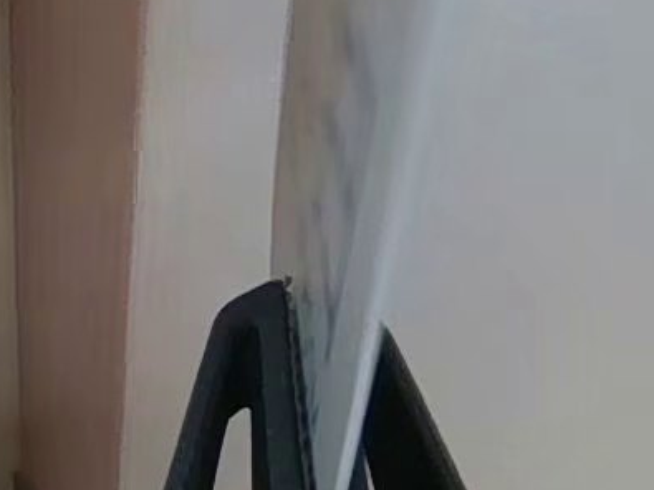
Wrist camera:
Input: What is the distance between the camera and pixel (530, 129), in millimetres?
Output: approximately 359 millimetres
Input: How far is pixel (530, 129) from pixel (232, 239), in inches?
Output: approximately 8.0 inches
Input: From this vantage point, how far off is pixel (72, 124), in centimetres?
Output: approximately 79.2 centimetres
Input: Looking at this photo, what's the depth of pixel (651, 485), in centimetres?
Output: approximately 35.8 centimetres
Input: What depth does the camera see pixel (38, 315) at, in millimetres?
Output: approximately 974 millimetres
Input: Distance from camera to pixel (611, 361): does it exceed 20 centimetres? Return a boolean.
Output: true
